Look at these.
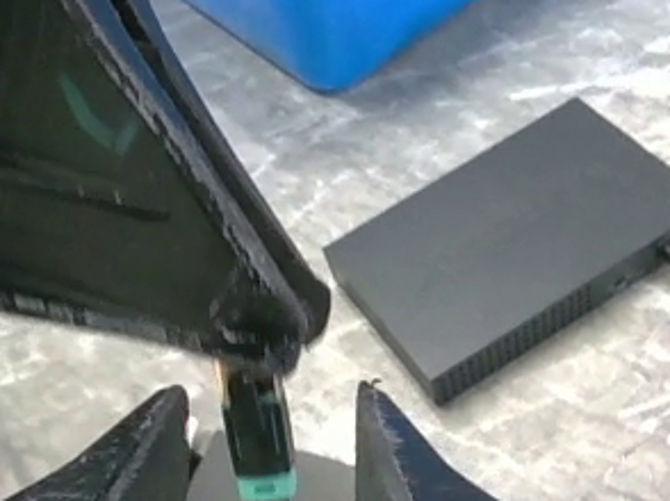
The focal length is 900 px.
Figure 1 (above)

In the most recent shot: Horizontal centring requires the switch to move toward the left.
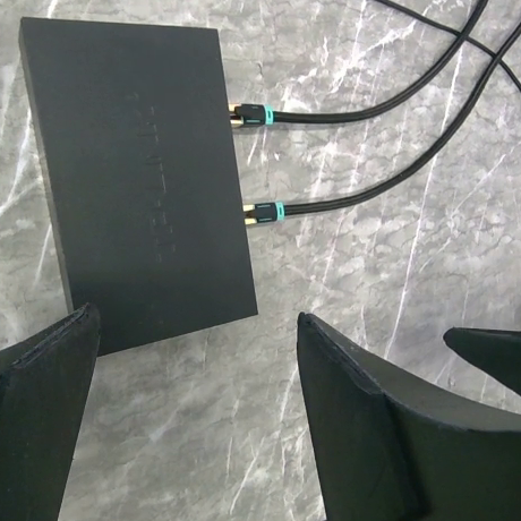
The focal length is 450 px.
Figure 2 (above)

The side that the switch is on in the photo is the left.
